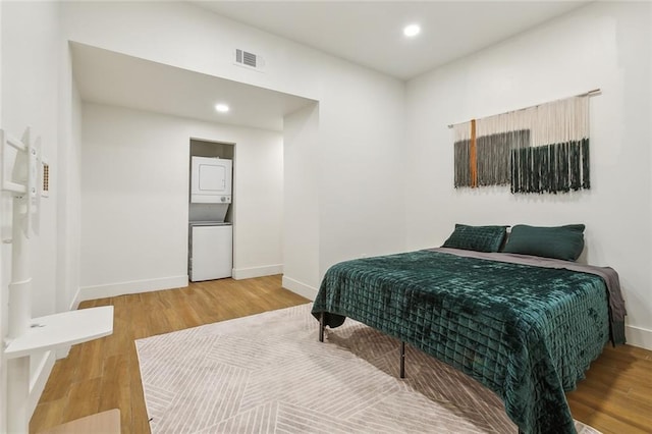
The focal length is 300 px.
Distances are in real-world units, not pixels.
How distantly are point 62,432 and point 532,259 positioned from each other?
3.40m

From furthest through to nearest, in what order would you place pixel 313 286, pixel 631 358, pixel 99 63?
pixel 313 286
pixel 99 63
pixel 631 358

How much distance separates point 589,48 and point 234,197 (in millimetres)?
4500

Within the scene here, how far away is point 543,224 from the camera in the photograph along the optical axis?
3.03 metres

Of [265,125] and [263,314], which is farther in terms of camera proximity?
[265,125]

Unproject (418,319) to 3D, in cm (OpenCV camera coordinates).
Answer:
(54, 60, 175)

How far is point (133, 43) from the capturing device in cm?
254

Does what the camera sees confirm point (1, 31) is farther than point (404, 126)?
No

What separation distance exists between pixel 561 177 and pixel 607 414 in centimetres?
208

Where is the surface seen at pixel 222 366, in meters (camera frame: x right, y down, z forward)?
(-0.73, 1.05, 2.08)

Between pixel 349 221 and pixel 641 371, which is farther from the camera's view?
pixel 349 221

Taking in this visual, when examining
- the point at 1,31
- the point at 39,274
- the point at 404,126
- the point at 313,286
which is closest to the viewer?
the point at 1,31

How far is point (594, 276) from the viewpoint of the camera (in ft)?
6.98

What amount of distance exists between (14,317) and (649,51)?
435 cm

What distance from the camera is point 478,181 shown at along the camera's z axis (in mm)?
3561

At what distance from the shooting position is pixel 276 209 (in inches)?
200

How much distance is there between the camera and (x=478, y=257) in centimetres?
281

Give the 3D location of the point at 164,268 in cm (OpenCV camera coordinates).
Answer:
(-222, 71, 408)

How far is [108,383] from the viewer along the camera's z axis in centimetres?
188

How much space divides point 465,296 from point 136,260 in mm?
3976

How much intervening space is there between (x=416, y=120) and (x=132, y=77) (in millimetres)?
3500

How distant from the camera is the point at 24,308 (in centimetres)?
112

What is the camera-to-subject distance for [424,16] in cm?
296
